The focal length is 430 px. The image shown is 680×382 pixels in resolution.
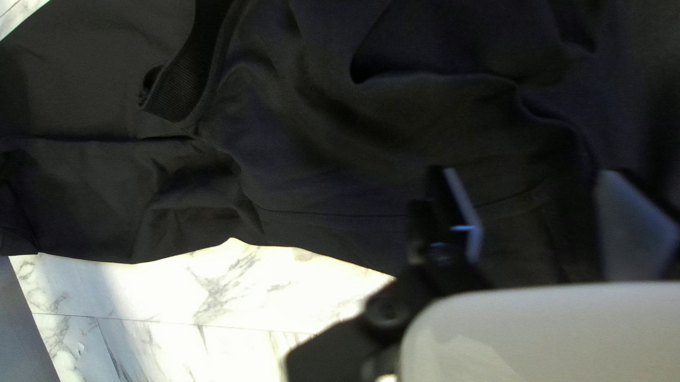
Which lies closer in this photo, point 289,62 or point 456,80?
point 456,80

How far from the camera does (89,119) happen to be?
0.358 meters

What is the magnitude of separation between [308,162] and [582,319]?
196 mm

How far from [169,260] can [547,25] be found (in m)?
0.331

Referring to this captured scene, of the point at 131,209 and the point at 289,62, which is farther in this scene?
the point at 131,209

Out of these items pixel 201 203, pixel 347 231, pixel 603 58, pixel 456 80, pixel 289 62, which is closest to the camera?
pixel 603 58

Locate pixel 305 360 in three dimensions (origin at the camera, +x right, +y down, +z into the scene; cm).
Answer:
(-0.7, 3.6, 9.1)

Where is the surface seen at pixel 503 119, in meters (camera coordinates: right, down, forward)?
(0.069, -0.030, 0.183)

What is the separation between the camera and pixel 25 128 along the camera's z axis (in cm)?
41.2

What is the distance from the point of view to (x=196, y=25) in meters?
0.254

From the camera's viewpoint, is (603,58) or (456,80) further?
(456,80)

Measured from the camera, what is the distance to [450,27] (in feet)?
0.587

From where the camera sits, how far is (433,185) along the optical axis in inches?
5.69

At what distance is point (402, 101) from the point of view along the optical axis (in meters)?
0.202

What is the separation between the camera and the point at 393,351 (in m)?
0.094

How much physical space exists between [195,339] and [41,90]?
0.843 ft

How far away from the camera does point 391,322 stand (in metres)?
0.096

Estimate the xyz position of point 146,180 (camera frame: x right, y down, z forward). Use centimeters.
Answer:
(-14.7, -0.8, 33.1)

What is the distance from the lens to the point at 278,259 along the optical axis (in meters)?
0.303

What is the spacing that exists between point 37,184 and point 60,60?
5.35 inches

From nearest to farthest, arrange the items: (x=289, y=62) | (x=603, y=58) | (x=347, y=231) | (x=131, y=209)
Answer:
(x=603, y=58) → (x=289, y=62) → (x=347, y=231) → (x=131, y=209)

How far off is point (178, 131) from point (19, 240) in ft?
0.958

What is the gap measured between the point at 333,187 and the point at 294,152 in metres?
0.031
